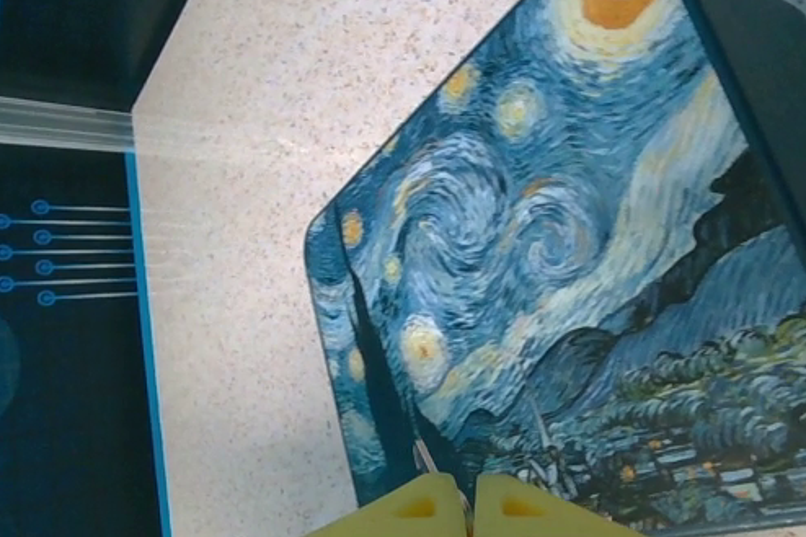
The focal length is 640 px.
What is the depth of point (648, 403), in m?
0.132
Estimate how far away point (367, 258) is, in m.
0.214
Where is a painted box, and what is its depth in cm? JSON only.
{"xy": [625, 278], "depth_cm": 13.6}
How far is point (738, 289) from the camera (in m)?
0.117
